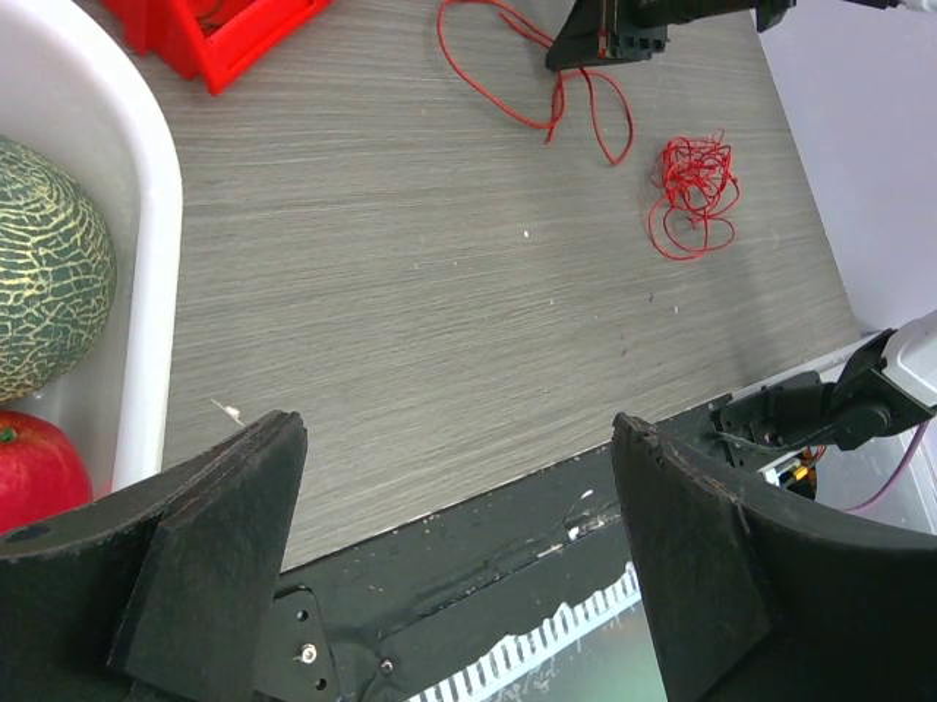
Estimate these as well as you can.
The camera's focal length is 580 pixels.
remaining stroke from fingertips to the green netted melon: 3.7 inches
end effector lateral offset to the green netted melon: left 6.2 inches
